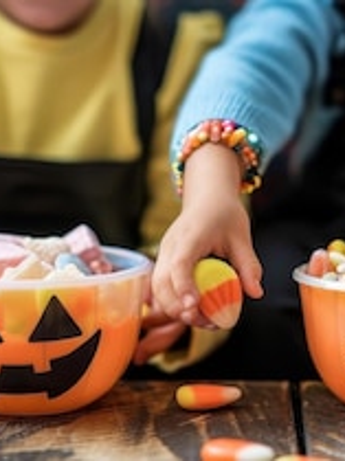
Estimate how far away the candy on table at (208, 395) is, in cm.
121.1
